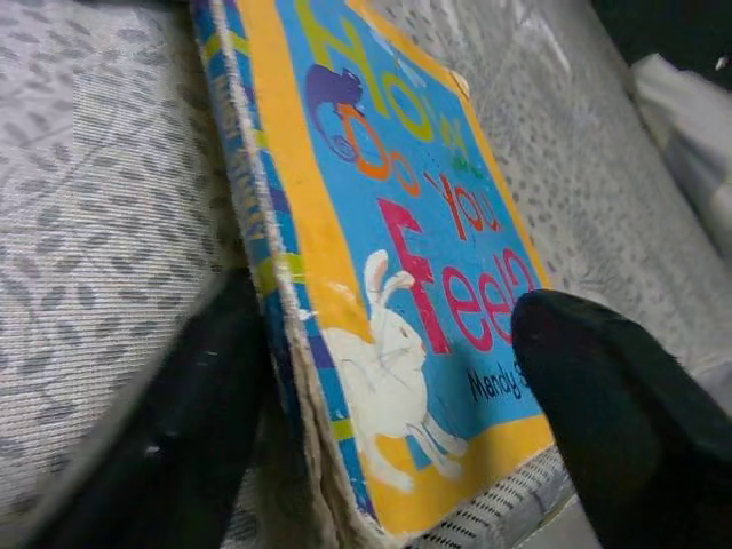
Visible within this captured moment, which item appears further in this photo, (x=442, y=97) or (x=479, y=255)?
(x=442, y=97)

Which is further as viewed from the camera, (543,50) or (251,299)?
(543,50)

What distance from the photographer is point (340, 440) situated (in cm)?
6.8

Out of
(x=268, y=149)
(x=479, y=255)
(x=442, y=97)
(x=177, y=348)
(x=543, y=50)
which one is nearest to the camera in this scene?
(x=177, y=348)

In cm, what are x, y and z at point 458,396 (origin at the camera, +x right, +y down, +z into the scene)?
(2.0, 2.8, 10.5)

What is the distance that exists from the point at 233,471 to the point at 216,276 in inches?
1.40

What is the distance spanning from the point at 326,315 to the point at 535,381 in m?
0.045

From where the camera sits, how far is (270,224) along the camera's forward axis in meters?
0.083

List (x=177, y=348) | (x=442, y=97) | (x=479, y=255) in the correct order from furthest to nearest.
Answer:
1. (x=442, y=97)
2. (x=479, y=255)
3. (x=177, y=348)

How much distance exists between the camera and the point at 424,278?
119 millimetres

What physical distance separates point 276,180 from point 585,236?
212 millimetres

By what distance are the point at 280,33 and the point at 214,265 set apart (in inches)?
2.53

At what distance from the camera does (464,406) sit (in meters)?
0.105

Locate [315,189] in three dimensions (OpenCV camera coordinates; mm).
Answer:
(-11, -18, 98)

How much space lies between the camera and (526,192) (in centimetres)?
22.6

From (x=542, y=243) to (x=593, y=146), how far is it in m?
0.195

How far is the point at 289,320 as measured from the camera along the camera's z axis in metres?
0.074

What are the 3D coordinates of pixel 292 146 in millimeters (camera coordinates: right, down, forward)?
(-16, -27, 99)

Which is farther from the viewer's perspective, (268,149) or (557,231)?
(557,231)

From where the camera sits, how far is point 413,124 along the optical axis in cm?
15.9

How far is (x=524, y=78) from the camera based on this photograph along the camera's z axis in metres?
0.311

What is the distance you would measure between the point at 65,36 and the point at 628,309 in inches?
10.31

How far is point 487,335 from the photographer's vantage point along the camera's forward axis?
5.07 inches
